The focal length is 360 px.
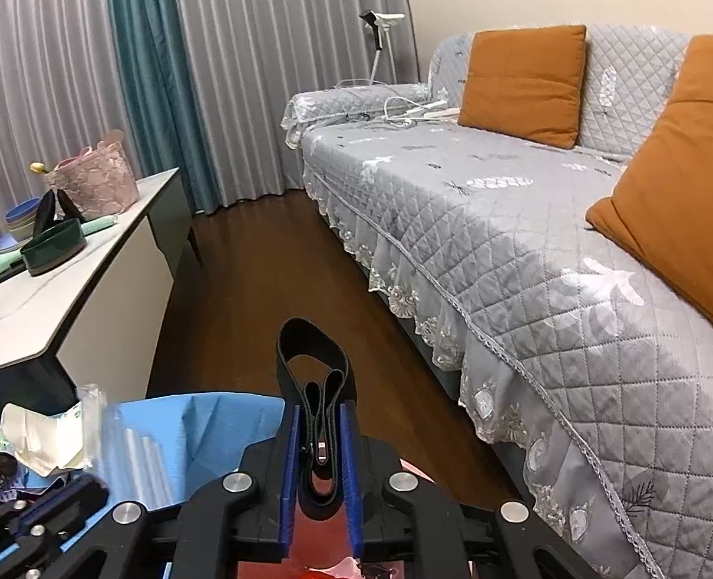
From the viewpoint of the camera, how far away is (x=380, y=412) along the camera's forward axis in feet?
2.266

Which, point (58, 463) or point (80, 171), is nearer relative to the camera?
point (58, 463)

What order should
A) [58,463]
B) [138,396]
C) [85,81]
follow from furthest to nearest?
1. [85,81]
2. [138,396]
3. [58,463]

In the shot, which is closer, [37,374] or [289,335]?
[289,335]

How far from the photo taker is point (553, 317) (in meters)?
0.315

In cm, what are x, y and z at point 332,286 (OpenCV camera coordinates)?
(-7.6, -0.9, 112.6)

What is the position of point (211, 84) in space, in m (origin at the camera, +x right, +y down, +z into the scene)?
(-0.765, -1.171, 1.672)

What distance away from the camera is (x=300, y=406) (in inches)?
4.37

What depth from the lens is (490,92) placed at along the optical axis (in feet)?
3.309

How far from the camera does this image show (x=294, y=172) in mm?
2078

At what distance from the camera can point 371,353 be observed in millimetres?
843

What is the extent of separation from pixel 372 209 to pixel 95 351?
59.3 centimetres

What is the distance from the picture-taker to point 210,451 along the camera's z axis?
0.339m

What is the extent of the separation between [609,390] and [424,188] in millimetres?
403

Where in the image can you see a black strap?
[315,387]

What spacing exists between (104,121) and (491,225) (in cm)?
211.8

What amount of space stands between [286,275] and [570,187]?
3.070 ft

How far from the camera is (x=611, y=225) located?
0.325 meters
